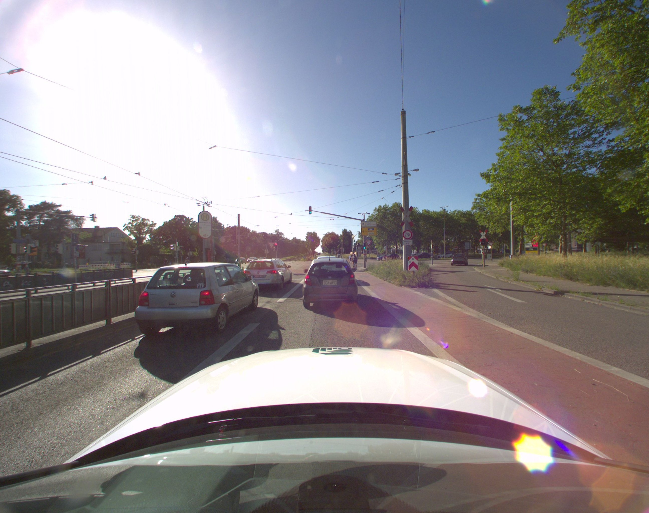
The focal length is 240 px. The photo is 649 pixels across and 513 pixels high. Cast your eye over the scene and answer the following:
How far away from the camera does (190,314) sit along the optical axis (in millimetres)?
4575

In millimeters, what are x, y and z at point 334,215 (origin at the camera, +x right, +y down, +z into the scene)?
(609, -4606, 28453)

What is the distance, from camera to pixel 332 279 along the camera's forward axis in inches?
278

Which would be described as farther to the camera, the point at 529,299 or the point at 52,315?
the point at 529,299

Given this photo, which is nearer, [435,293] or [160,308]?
[160,308]

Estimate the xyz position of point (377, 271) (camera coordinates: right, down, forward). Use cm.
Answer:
(365, 123, 1844)

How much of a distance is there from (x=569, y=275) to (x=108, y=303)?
59.5 ft

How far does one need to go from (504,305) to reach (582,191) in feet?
57.2

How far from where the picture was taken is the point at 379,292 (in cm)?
1032

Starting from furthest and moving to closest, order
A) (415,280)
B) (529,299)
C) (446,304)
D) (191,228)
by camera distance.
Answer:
(191,228) > (415,280) > (529,299) > (446,304)

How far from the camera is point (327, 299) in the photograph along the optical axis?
6.95 meters

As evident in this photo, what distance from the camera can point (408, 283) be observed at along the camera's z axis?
1232 centimetres

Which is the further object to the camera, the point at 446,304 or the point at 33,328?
the point at 446,304

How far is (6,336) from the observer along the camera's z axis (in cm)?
380

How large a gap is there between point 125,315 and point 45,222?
267 ft

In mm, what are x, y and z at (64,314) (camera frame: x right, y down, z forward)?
(-5055, 1118, 4644)

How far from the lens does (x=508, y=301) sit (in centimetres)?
810

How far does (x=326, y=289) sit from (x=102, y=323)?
209 inches

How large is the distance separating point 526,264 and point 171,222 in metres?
72.4

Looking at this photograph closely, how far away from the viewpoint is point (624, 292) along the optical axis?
8.57m

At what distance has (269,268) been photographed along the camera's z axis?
11.0 m

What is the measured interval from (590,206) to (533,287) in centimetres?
1423

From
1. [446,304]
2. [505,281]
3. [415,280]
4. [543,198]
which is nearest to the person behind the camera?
[446,304]
